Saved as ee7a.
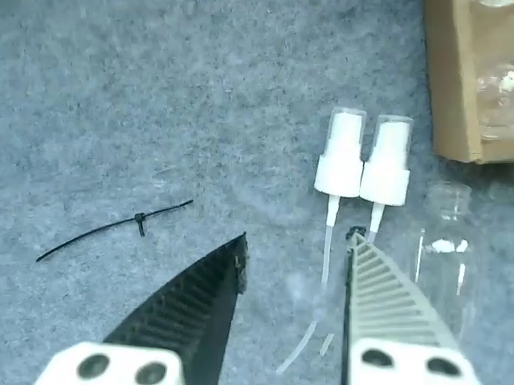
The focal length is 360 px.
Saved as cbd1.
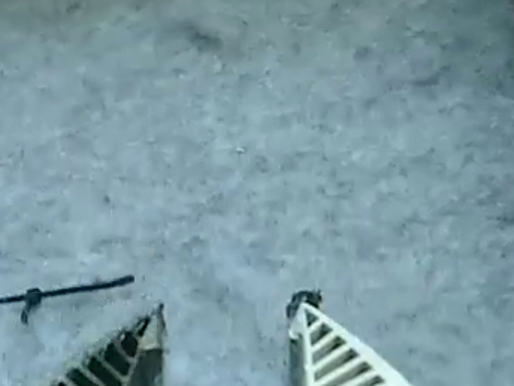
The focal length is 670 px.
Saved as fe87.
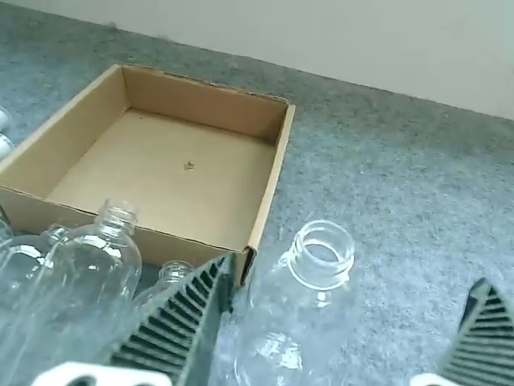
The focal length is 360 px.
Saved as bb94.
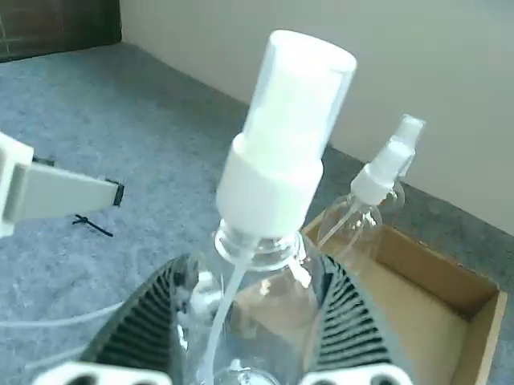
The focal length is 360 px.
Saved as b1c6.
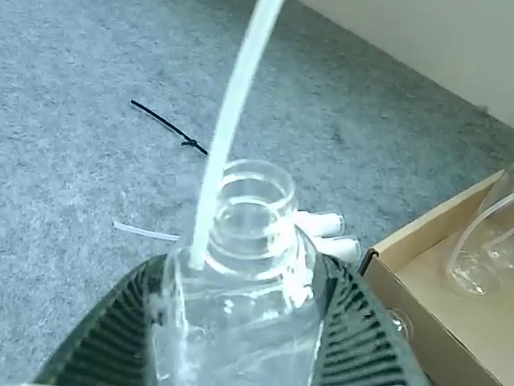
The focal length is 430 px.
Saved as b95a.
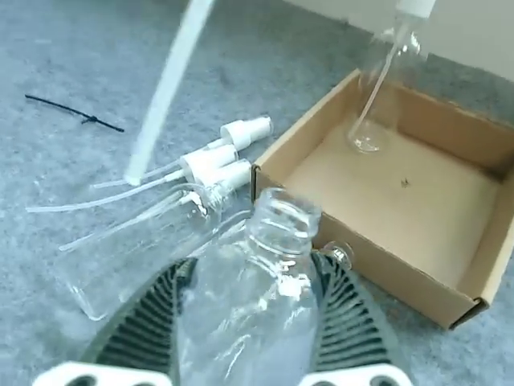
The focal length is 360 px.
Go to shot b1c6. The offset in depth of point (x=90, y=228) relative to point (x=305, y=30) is -273 millimetres.
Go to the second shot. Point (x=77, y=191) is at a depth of 241 millimetres.
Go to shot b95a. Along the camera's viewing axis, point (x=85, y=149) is 294 millimetres out.
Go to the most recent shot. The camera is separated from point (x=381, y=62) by 256 millimetres.
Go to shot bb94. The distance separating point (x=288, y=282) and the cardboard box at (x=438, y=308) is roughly 263 millimetres.
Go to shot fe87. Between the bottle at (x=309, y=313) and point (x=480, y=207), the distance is 189 millimetres.
